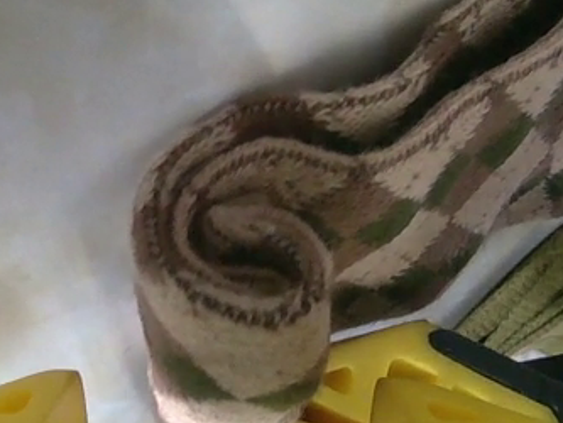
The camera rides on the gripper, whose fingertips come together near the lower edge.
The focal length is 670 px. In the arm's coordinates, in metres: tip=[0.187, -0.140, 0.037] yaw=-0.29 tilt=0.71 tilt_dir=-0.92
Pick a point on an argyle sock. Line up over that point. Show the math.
Argyle sock: pixel (455, 127)
Spot straight below the gripper: (225, 402)
Offset right in the picture ≈ 0.051 m
Offset up in the picture ≈ 0.017 m
Picture right, in the arm's axes = (cos(yaw), sin(yaw)) = (cos(-0.29), sin(-0.29)) = (0.958, -0.286)
Picture up, in the arm's axes = (-sin(yaw), cos(yaw)) = (0.286, 0.958)
Move = offset right × picture right + offset up × picture up = 0.051 × (0.958, -0.286) + 0.017 × (0.286, 0.958) = (0.054, 0.002) m
Target = tip + move = (0.187, -0.140) + (0.054, 0.002) = (0.241, -0.138) m
Distance to move = √(0.054² + 0.002²) = 0.054 m
Lined up already (within 0.02 m)? 0.054 ≥ 0.02, so no
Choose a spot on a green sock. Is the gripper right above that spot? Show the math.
Green sock: pixel (557, 283)
Spot straight below the gripper: (225, 402)
Offset right in the picture ≈ 0.139 m
Offset up in the picture ≈ -0.102 m (measured parallel to the ground, though from here the point appears above the landing spot)
Picture right, in the arm's axes = (cos(yaw), sin(yaw)) = (cos(-0.29), sin(-0.29)) = (0.958, -0.286)
Picture up, in the arm's axes = (-sin(yaw), cos(yaw)) = (0.286, 0.958)
Move = offset right × picture right + offset up × picture up = 0.139 × (0.958, -0.286) + (-0.102) × (0.286, 0.958) = (0.104, -0.137) m
Target = tip + move = (0.187, -0.140) + (0.104, -0.137) = (0.291, -0.277) m
Distance to move = √(0.104² + (-0.137)²) = 0.172 m
Lined up (within 0.02 m)? 0.172 ≥ 0.02, so no
